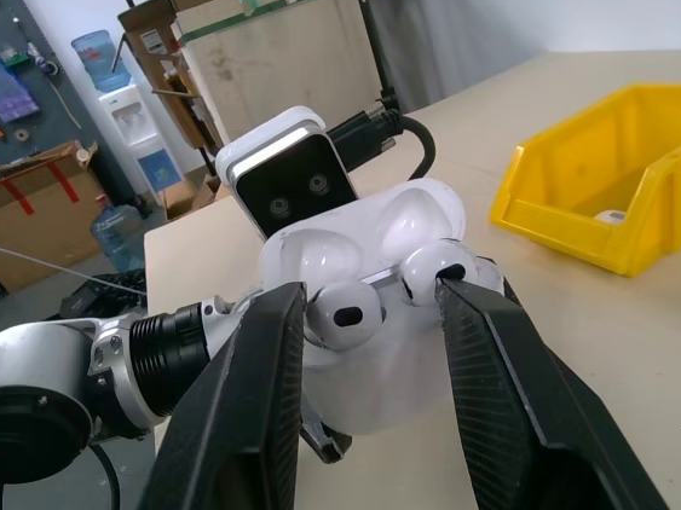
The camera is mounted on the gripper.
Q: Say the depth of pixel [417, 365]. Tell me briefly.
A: Roughly 12.1 cm from the viewpoint.
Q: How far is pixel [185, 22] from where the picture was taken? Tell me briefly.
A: The depth is 115.5 cm.
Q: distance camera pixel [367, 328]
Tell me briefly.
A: About 11.2 cm from the camera.
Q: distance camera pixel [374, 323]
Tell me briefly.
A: It's 11.2 cm away.
